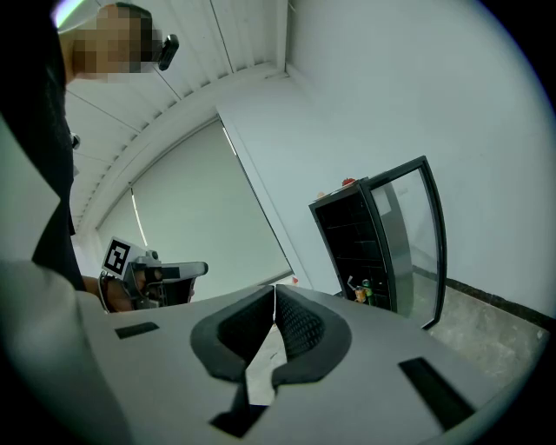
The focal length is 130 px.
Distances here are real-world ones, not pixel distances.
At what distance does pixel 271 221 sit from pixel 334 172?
2.506 feet

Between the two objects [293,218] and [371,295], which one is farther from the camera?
[293,218]

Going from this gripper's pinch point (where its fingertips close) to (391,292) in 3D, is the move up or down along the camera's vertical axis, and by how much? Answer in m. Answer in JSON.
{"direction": "down", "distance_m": 0.288}

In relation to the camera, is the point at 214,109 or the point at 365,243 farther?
the point at 214,109

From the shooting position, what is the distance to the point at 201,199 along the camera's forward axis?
1.349m

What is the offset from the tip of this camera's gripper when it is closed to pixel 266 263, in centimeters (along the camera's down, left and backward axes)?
(40.6, 11.3, -125.6)

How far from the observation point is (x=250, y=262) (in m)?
1.364

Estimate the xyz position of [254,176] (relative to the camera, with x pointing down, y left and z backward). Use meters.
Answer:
(-0.415, 0.220, -1.188)

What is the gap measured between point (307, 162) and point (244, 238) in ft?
3.280

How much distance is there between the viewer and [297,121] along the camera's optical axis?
1171 mm

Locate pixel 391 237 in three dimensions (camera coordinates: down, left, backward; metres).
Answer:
(0.068, -0.464, -0.434)

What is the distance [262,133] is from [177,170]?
1.141 meters

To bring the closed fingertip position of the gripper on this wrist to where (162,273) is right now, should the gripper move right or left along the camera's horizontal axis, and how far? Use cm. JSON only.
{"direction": "left", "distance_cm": 20.4}

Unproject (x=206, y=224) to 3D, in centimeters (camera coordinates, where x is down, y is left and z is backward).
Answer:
(4.1, 79.1, -135.5)

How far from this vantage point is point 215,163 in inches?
52.79

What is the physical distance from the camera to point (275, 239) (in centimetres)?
134.5

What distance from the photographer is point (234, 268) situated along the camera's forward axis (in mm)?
1370

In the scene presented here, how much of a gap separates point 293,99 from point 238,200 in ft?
4.303

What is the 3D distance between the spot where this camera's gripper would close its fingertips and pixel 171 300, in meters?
0.261

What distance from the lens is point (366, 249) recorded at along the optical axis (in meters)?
0.819

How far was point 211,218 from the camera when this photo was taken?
4.435 feet

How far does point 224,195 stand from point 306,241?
964 millimetres

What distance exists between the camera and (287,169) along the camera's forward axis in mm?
1184

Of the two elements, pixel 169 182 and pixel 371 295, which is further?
pixel 169 182

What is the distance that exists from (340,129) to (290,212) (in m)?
0.998
